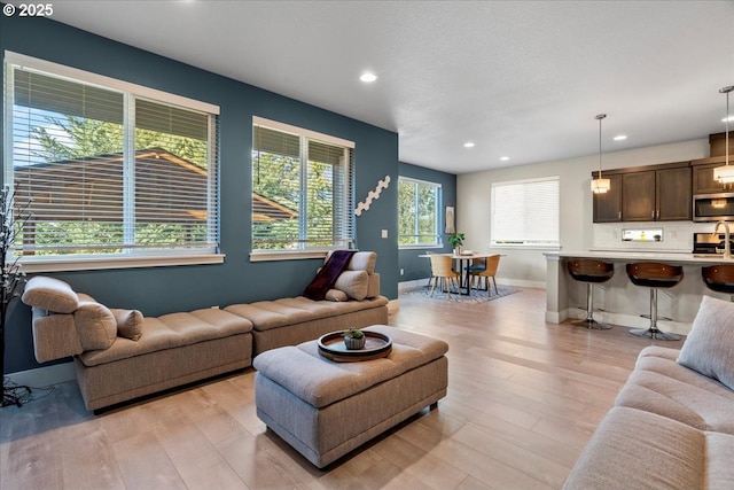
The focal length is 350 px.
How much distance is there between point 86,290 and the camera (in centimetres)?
288

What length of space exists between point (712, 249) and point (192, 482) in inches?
294

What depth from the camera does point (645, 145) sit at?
6281 mm

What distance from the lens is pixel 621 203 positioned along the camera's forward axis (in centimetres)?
636

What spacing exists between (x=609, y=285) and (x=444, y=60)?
3.60 metres

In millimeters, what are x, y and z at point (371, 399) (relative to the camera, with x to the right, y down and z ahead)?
(21, 824, 1881)

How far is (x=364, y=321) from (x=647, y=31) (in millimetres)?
3590

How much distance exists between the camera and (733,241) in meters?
5.56

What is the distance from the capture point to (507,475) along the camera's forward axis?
170 cm

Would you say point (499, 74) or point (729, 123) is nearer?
point (499, 74)

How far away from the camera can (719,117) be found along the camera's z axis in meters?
4.78

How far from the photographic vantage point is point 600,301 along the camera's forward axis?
4.71 meters

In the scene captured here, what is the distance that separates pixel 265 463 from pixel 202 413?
2.48 ft

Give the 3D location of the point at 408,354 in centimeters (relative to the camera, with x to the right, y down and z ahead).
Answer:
(26, 67, 216)

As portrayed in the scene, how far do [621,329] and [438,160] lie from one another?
4.67m

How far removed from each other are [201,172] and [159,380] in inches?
79.2

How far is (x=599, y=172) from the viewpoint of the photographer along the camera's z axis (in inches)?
256

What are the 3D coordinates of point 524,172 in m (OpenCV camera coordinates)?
(3.59, -1.64, 8.05)

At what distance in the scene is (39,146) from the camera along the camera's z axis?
8.94 ft

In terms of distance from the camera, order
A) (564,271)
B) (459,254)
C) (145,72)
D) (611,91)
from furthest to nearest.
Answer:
(459,254)
(564,271)
(611,91)
(145,72)

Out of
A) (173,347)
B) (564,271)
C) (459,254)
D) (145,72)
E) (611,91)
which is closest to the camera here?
(173,347)

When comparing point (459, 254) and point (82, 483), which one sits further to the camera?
point (459, 254)
